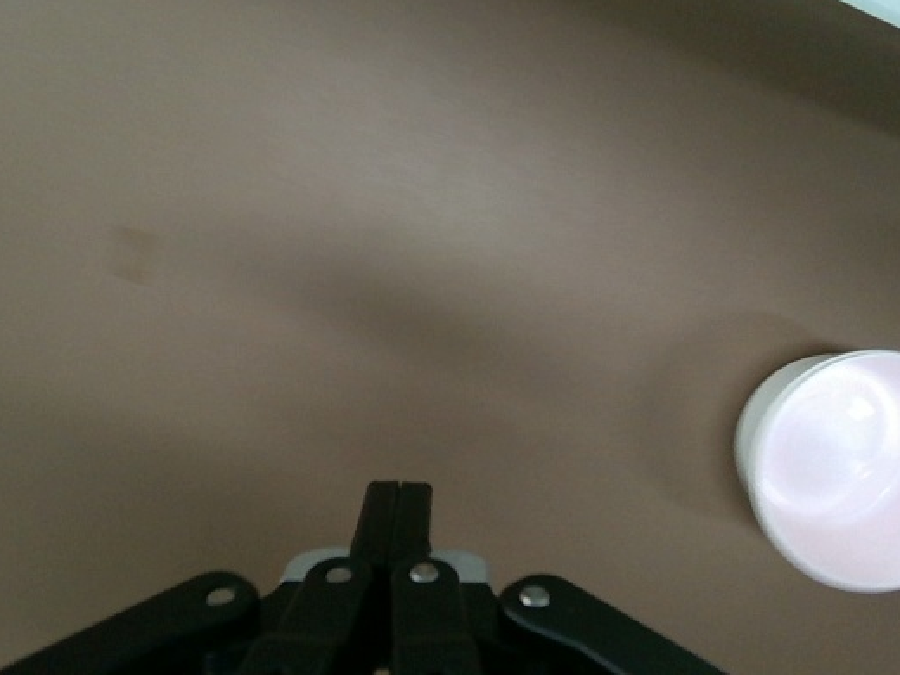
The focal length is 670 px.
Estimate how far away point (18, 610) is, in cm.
38.8
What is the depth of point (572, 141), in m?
0.362
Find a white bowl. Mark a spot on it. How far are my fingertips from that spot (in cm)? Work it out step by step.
Where the fingertips would meet: pixel (397, 520), depth ~ 16.4 cm
White bowl: pixel (859, 445), depth ~ 37.0 cm
Forward = object depth - fingertip depth = 37.0 - 16.4 = 20.6 cm
Right of the fingertips ~ 24.4 cm
Down from the fingertips ~ 3.7 cm
Straight-line distance = sqrt(forward**2 + right**2 + down**2) = sqrt(20.6**2 + 24.4**2 + 3.7**2) = 32.1 cm
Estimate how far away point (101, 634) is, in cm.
9.9
